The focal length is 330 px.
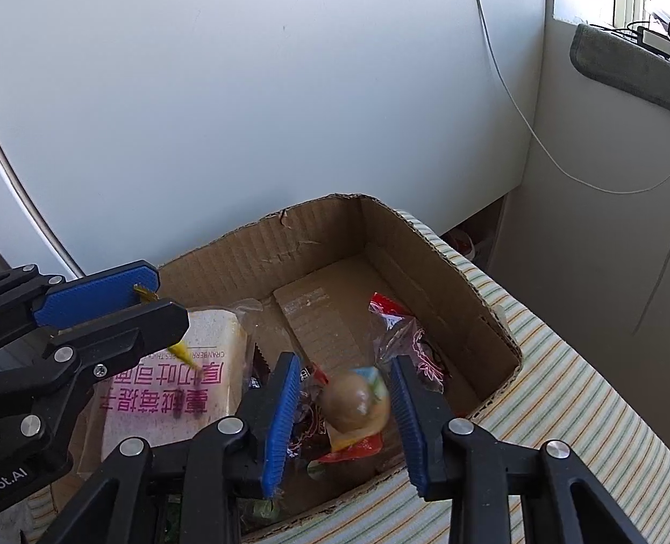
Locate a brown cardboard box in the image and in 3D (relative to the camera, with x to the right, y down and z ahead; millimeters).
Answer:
(317, 241), at (-13, -23, 247)

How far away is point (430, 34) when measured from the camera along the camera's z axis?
24.7 centimetres

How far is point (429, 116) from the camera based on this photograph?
0.31 meters

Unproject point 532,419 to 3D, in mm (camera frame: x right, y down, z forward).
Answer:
(121, 90, 163)

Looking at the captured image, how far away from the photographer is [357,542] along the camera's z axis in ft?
0.44

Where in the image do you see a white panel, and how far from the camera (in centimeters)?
(177,101), 17.9 centimeters

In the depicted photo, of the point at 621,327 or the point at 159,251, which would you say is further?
the point at 621,327

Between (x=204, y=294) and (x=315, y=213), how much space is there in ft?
0.33

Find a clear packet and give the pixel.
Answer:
(352, 405)

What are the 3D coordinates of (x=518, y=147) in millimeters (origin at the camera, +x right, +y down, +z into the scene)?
(294, -204, 448)

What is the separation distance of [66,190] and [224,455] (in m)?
0.20

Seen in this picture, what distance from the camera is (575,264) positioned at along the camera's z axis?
474mm

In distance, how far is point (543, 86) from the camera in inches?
14.84

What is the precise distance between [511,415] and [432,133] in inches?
11.38

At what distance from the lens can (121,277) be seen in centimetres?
11.7

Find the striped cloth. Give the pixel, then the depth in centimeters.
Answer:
(554, 424), 15.6 centimeters

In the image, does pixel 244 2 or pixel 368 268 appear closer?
pixel 244 2

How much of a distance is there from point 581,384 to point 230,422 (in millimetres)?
216

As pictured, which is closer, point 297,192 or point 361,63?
point 361,63

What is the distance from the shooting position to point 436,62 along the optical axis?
27.2 cm

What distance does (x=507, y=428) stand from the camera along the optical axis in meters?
0.16
